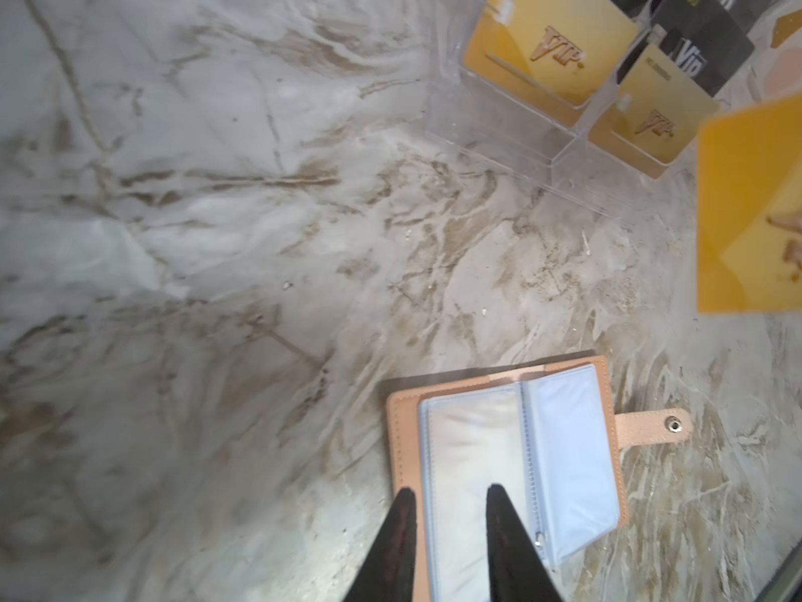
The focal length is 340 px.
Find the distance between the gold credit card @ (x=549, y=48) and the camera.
Close to 18.5 cm.
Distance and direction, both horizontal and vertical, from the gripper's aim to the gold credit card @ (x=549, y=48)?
Go 5.4 cm right and 12.5 cm up.
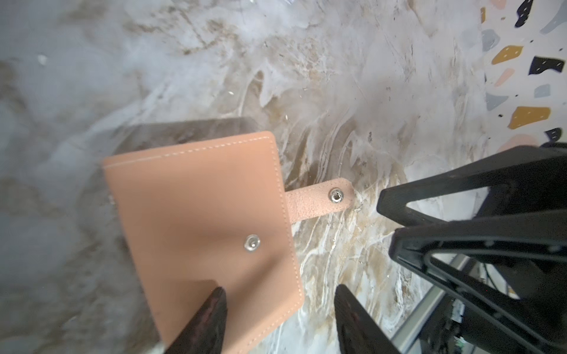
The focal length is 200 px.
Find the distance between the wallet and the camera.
Close to 8.6 cm.
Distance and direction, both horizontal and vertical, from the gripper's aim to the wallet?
Go 3.1 cm left and 4.0 cm up.
